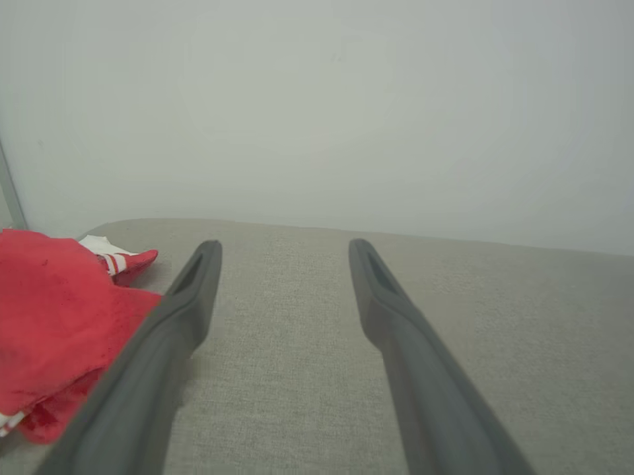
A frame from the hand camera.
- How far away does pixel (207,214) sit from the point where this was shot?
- Maybe 68.3 centimeters.
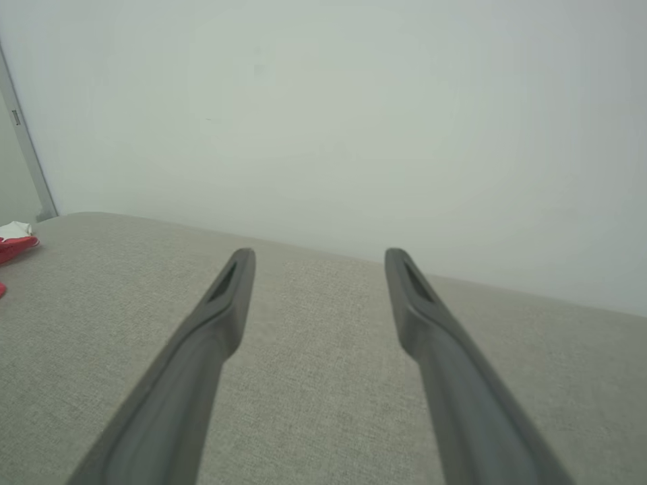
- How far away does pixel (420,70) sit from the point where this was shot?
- Maybe 49.8 centimeters.
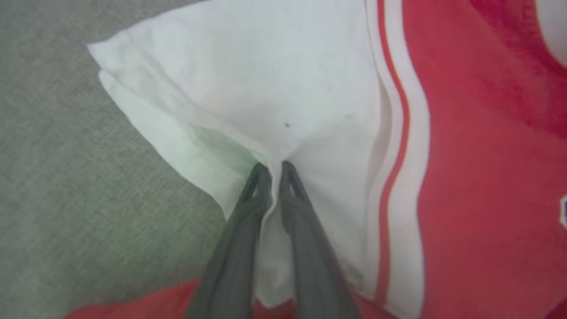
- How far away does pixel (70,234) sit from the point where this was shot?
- Maybe 7.7 centimeters.
